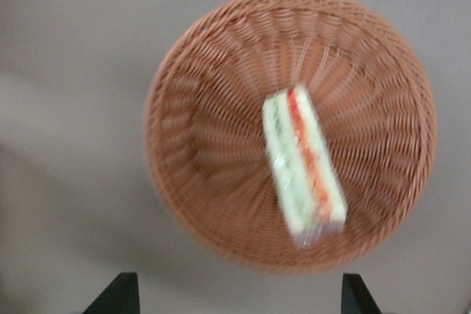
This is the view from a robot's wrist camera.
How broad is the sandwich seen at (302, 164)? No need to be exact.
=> 2 in
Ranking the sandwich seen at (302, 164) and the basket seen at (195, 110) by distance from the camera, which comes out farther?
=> The basket
